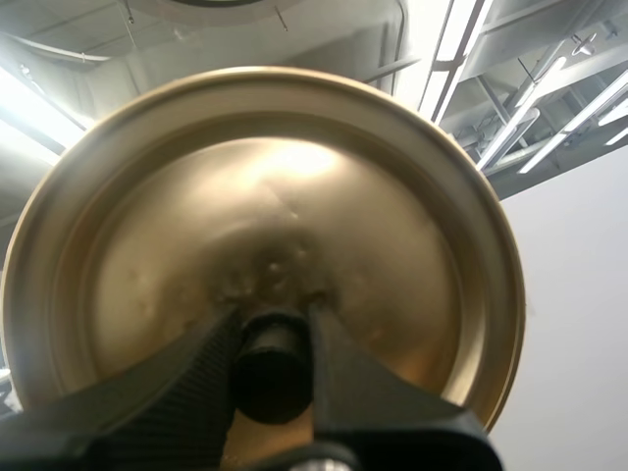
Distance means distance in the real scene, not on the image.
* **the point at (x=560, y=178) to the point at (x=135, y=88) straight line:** 1.823m
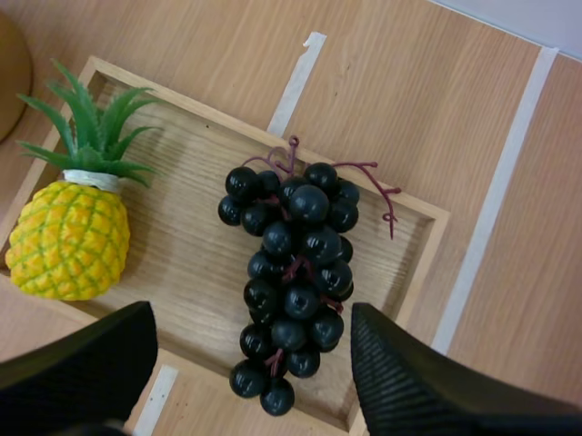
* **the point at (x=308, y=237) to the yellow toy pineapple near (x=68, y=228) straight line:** 0.127m
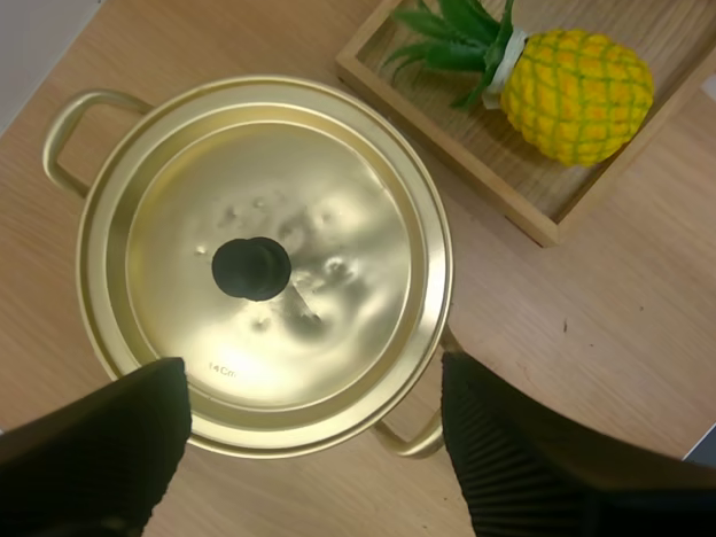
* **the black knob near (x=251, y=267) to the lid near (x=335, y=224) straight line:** 0.044m
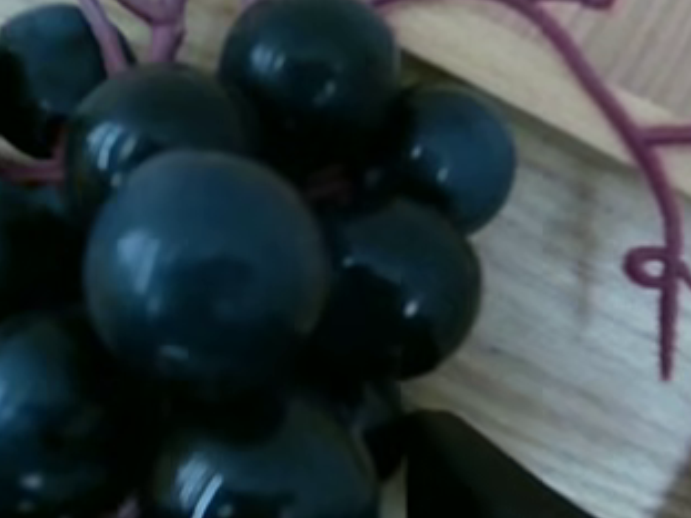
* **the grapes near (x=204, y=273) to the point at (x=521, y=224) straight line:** 0.071m
